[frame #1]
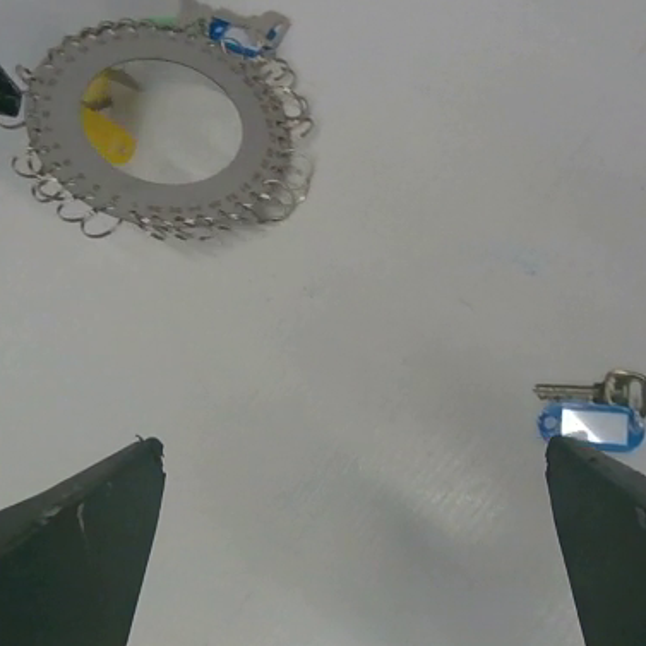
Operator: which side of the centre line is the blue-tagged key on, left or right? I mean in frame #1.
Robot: right
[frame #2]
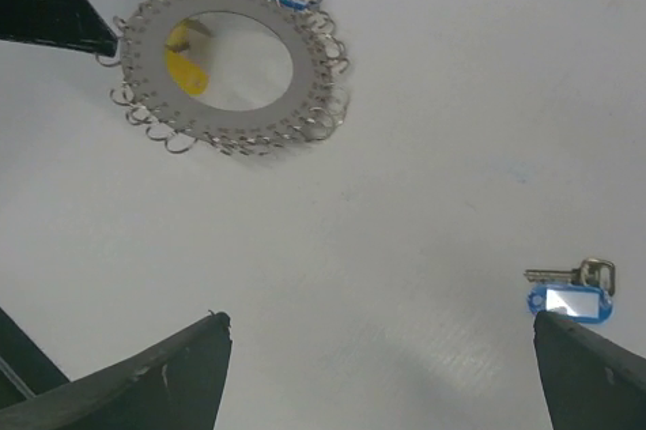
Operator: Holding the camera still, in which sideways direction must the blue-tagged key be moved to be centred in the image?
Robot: left
